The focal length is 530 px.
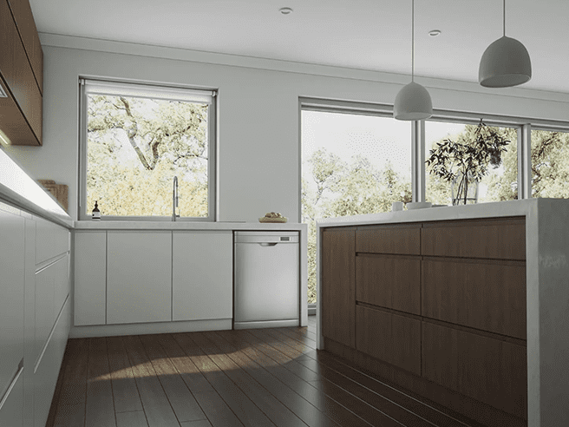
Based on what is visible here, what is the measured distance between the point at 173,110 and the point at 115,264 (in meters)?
1.68

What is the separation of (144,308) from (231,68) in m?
2.45

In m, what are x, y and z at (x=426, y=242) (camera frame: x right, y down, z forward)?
(0.66, 0.13, 2.44)

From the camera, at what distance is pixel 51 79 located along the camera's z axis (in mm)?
4582

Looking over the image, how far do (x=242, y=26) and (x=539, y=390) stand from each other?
3.68 meters

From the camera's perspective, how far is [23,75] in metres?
3.46

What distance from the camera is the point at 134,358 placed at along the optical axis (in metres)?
3.38

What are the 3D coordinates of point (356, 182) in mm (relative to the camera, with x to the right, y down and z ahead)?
(798, -339, 5789)

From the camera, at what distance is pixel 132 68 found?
15.9ft

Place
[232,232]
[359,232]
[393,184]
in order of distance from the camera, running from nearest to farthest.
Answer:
1. [359,232]
2. [232,232]
3. [393,184]

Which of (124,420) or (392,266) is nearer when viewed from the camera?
(124,420)

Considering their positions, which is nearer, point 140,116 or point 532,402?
point 532,402

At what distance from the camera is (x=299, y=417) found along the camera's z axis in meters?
2.22

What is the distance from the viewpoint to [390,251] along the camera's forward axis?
273 centimetres

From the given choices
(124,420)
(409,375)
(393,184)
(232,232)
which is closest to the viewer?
(124,420)

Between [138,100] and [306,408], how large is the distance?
3598 mm

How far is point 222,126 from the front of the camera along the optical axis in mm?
5125

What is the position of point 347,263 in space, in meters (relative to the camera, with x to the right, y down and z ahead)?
(0.38, 0.30, 3.21)

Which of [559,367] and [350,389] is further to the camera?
[350,389]

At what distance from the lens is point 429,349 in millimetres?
2395

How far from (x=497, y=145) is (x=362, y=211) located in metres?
3.03

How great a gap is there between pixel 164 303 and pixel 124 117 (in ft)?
5.96

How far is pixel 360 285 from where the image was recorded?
3.04m
